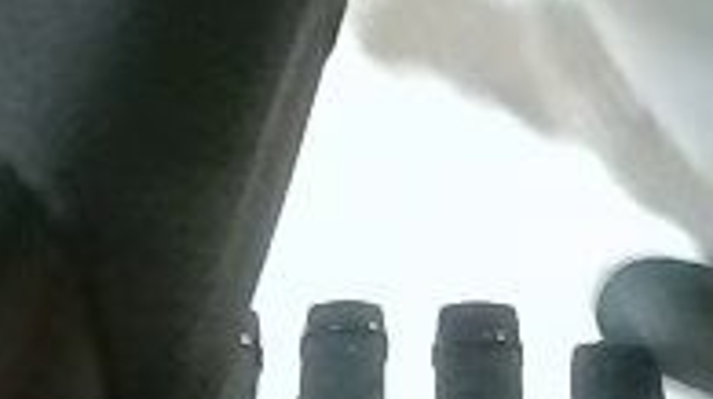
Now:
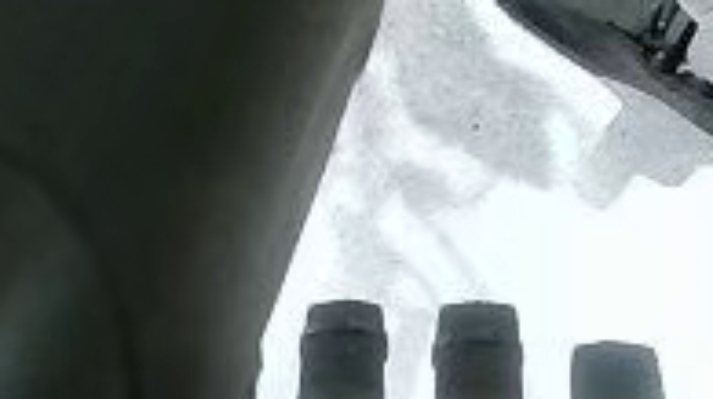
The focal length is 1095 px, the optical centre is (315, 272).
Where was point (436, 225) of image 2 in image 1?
out of view
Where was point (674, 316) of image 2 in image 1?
out of view
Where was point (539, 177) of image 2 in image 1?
out of view
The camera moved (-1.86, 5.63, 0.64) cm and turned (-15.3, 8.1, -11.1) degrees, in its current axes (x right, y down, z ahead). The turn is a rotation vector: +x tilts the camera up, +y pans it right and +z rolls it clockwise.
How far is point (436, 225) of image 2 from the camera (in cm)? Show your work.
In image 1: out of view, so can't triangulate
Depth by eye ~ 69.8 cm
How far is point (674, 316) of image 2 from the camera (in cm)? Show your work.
In image 1: out of view, so can't triangulate
Depth by eye ~ 64.7 cm
